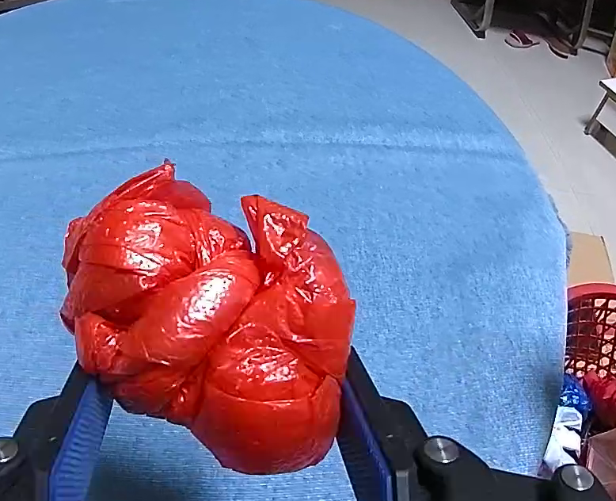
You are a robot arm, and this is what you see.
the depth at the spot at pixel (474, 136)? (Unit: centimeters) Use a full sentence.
Seen from the camera, the spot at pixel (474, 136) lies at a depth of 39.6 centimeters.

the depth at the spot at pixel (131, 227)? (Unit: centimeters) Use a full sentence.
Seen from the camera, the spot at pixel (131, 227) lies at a depth of 9.8 centimeters.

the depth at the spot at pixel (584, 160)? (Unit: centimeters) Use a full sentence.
Seen from the camera, the spot at pixel (584, 160) lies at a depth of 145.8 centimeters.

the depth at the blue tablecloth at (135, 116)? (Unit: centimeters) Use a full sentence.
Seen from the camera, the blue tablecloth at (135, 116) lies at a depth of 38.9 centimeters.

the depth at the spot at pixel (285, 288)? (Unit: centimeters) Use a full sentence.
Seen from the camera, the spot at pixel (285, 288) lies at a depth of 10.0 centimeters.

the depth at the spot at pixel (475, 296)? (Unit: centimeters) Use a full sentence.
Seen from the camera, the spot at pixel (475, 296) lies at a depth of 28.5 centimeters.

